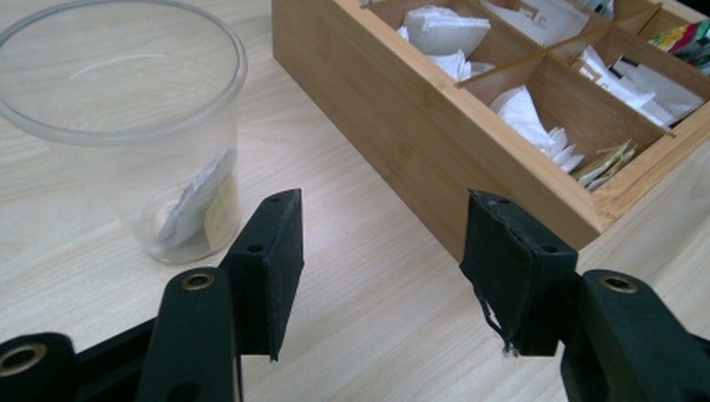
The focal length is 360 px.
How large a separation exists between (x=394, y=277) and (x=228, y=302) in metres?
0.128

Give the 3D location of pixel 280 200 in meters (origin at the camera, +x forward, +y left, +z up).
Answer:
(0.096, 0.020, 0.000)

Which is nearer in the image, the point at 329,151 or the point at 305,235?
the point at 305,235

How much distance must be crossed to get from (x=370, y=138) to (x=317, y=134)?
0.040 m

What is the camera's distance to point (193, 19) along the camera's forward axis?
128mm

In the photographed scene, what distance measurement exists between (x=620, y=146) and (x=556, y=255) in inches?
5.23

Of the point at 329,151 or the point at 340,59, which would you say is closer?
the point at 340,59

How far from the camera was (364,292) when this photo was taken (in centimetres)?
17.6

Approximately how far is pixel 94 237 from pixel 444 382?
17.6 cm

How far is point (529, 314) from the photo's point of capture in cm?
7.6

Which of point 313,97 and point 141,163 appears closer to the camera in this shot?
point 141,163

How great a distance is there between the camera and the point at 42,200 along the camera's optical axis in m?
0.180

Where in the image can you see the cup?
[124,108]

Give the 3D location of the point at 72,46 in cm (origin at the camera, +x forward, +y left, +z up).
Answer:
(12.4, 9.7, 5.4)

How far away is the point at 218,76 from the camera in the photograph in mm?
134

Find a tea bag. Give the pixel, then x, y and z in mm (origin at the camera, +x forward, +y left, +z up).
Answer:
[201, 206], at (144, 61, -2)

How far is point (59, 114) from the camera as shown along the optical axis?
122 millimetres

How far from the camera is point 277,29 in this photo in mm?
252

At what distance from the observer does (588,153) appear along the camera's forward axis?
0.628 ft
